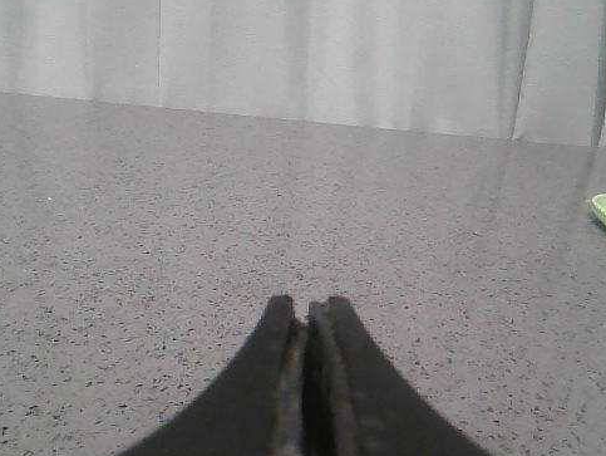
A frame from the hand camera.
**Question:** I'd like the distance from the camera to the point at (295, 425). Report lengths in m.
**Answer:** Its depth is about 0.083 metres.

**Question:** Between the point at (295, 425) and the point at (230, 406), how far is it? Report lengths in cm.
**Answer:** Somewhere around 1.0 centimetres.

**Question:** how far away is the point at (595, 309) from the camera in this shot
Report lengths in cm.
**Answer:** It's roughly 35.4 centimetres from the lens.

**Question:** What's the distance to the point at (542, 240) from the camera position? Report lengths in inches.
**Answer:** Looks like 17.6 inches.

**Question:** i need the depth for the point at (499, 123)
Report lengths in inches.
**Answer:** Maybe 29.7 inches.

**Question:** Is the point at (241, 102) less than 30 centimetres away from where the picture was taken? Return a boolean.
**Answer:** false

